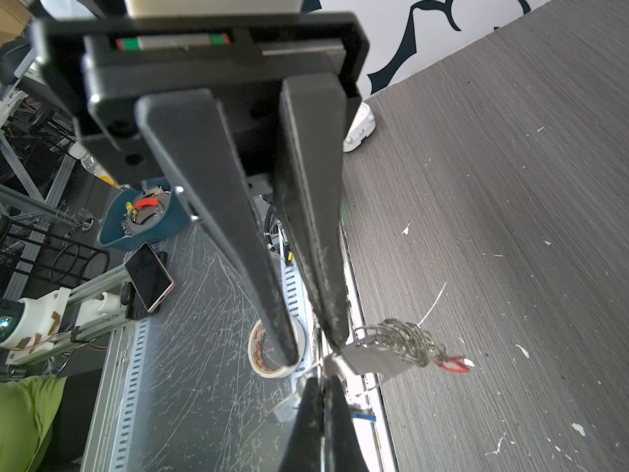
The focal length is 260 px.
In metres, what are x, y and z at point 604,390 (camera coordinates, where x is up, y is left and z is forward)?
(-0.148, -0.298, 0.261)

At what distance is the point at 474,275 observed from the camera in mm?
353

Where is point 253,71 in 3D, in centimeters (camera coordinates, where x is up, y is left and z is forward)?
(4.6, 1.8, 8.1)

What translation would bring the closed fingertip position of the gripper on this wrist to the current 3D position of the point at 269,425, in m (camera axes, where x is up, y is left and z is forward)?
(-0.209, 0.067, 0.294)

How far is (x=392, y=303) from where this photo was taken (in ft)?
1.264

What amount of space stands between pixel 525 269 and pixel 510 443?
0.614 ft

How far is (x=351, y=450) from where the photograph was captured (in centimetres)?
6.0

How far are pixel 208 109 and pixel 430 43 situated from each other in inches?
27.00

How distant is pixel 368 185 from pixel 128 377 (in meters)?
0.594

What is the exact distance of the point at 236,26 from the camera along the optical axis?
0.084 m

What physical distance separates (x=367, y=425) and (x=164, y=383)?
385 mm

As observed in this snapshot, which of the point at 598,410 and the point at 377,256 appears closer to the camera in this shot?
the point at 598,410

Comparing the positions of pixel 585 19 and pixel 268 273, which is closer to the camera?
pixel 268 273

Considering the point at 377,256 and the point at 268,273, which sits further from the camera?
the point at 377,256

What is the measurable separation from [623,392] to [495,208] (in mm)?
225

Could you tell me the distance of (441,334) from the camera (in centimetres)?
34.2

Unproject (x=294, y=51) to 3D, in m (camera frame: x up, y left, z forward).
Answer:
(0.058, 0.007, 0.089)

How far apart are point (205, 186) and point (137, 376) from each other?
624 millimetres

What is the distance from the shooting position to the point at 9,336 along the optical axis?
62.9cm

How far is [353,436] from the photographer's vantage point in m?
0.064

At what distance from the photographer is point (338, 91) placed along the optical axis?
86 mm

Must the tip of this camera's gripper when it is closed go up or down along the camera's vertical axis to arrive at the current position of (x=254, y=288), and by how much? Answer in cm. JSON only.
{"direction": "up", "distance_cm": 3.6}

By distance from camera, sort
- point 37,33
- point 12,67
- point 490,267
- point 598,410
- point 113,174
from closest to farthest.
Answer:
point 37,33 → point 113,174 → point 598,410 → point 490,267 → point 12,67

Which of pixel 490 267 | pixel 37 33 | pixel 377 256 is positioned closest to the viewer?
pixel 37 33

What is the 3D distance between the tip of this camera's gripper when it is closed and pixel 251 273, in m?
0.048

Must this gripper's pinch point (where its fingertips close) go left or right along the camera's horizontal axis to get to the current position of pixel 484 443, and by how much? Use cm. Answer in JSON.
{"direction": "right", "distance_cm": 18.6}

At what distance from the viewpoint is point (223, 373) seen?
0.455 m
